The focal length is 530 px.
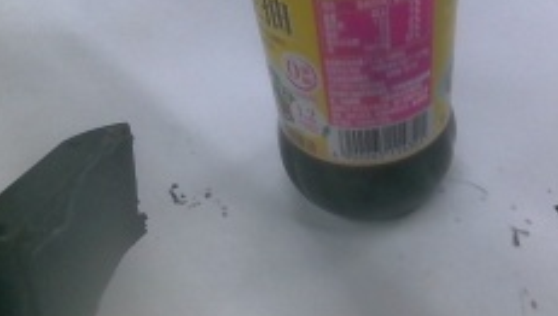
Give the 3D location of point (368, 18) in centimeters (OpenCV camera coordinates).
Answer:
(2.2, -3.5, 12.9)

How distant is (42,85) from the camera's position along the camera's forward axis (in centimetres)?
29.3

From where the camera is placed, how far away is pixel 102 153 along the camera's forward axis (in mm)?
74

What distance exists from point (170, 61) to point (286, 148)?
0.430 ft

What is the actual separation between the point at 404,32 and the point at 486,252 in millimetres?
87

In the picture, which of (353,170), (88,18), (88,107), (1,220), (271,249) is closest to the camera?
(1,220)

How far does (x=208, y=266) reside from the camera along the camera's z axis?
19.3 cm

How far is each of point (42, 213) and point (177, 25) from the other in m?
0.268

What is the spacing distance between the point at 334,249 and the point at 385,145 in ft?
0.155

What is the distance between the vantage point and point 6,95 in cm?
29.1

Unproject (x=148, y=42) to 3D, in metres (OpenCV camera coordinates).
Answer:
(-0.076, -0.068, 0.306)

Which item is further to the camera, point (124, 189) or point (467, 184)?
point (467, 184)

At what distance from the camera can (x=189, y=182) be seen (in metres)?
0.223

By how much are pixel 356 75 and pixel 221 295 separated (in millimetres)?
90

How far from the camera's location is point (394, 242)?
18.6cm

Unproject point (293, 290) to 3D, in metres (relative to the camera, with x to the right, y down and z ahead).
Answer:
(0.005, 0.044, 0.180)

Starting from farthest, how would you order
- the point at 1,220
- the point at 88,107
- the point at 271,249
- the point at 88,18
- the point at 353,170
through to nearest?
the point at 88,18, the point at 88,107, the point at 271,249, the point at 353,170, the point at 1,220

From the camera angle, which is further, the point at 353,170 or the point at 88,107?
the point at 88,107

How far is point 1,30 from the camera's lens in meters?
0.347

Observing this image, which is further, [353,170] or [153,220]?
[153,220]

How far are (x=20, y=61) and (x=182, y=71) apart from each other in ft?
0.356

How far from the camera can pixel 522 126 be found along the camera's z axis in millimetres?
212

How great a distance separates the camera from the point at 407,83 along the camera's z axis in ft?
0.477
